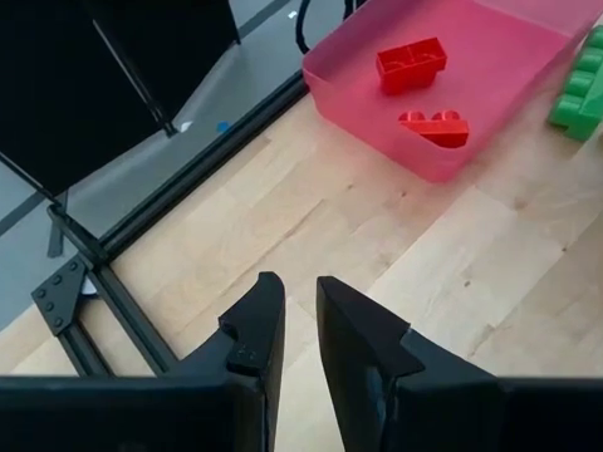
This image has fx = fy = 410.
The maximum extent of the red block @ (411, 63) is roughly 6.7 cm.
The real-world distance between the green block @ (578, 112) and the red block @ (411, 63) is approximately 15.6 cm.
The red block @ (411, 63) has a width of 4.5 cm.
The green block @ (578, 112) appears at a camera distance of 35.8 cm.
